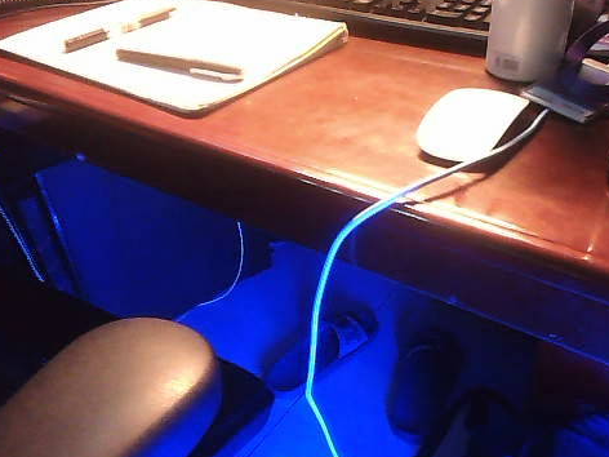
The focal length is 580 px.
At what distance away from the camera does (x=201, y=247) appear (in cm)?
143.0

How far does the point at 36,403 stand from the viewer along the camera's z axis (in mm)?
323

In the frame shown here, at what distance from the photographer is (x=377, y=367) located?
125.3cm

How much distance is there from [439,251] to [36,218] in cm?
96.4

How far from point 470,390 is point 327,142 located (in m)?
0.853

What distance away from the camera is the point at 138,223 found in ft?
4.192

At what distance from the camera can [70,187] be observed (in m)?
1.140

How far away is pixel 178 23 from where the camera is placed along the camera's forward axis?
0.641m

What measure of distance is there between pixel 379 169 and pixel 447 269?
0.276 ft

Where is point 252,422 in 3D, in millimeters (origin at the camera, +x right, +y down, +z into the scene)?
(-41, 155, 469)

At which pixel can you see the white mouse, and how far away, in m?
(472, 123), 0.420 m

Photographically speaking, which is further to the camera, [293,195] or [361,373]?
[361,373]

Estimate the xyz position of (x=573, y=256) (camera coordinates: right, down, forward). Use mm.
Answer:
(144, 15, 305)

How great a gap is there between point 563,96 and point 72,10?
0.572 m

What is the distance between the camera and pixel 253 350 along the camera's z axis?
1.367 meters

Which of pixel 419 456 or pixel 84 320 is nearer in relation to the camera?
pixel 84 320

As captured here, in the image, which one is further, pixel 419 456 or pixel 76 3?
pixel 419 456

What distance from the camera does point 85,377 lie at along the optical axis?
1.100ft
